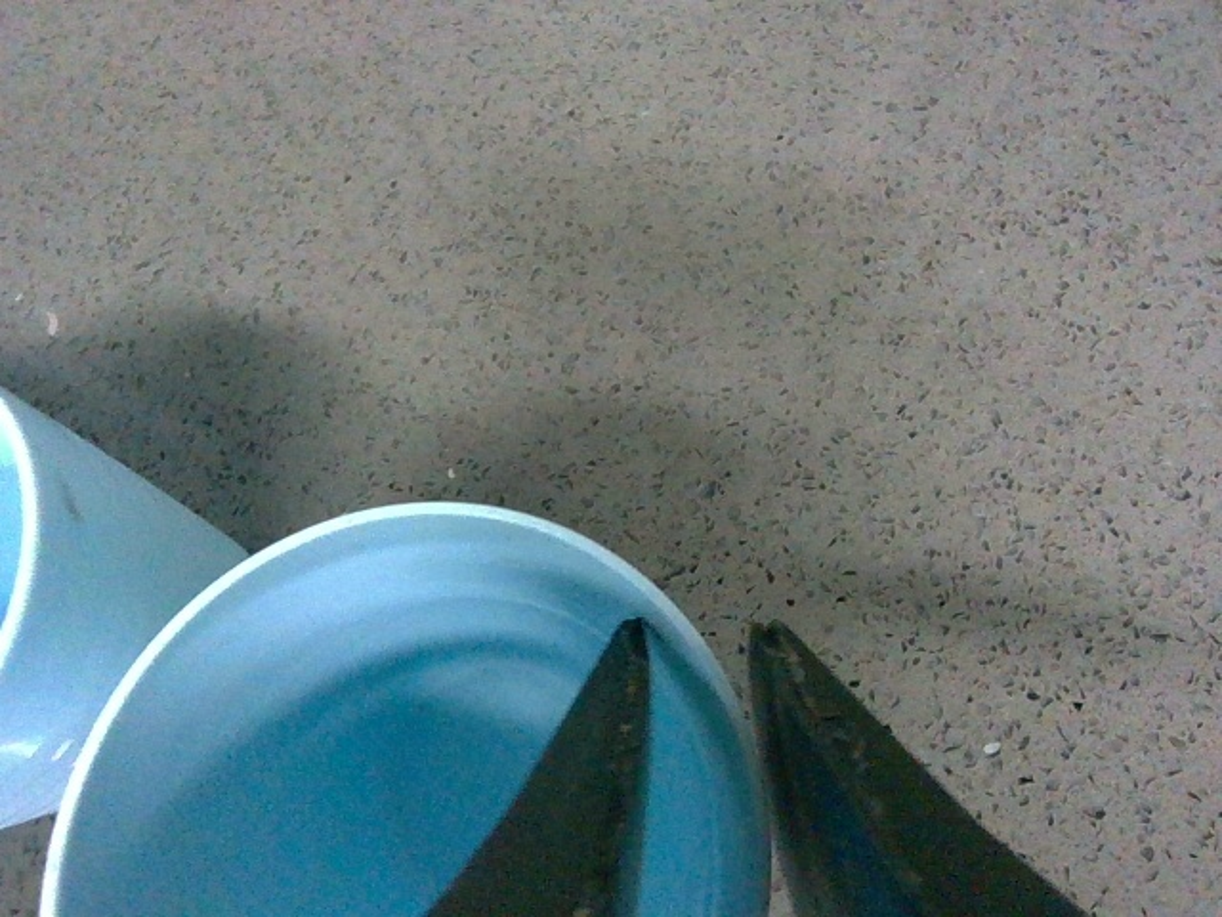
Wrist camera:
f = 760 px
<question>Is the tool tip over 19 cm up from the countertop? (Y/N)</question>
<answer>N</answer>
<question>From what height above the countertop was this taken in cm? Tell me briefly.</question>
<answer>It's 17.8 cm up.</answer>
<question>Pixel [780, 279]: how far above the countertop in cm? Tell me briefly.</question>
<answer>Its height is 0.0 cm.</answer>
